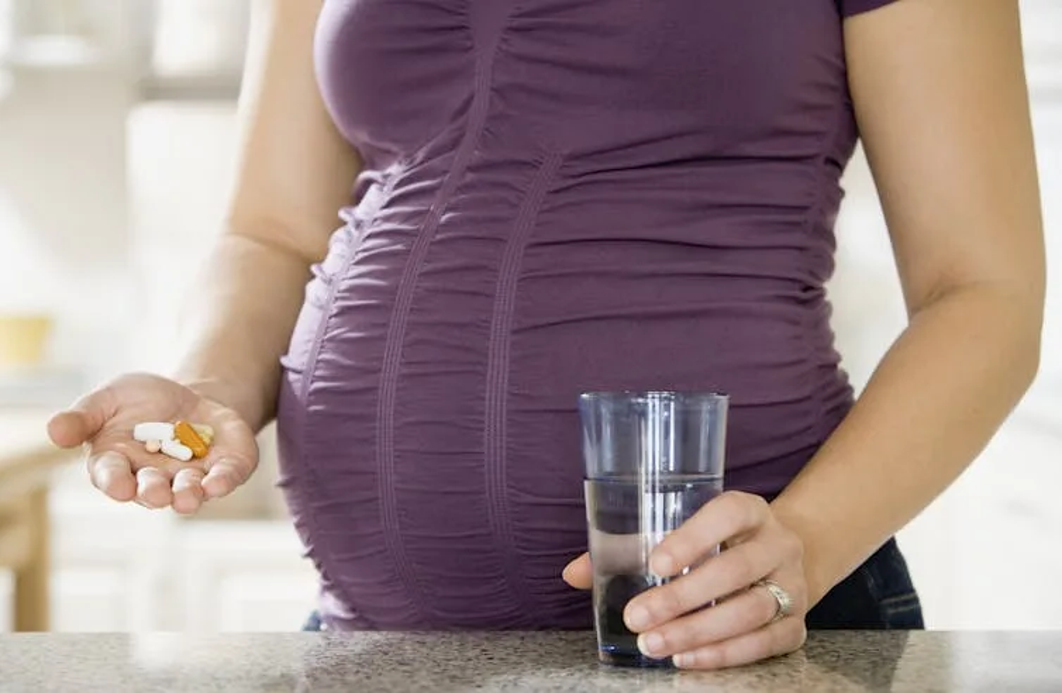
Longest side of the cup on counter at pixel (644,493) — how long?
(1) 0.07 m
(2) 0.10 m
(3) 0.15 m
(3)
Could you tell me the width of the cup on counter at pixel (644,493)?
(1) 0.03 m
(2) 0.02 m
(3) 0.13 m
(4) 0.07 m
(4)
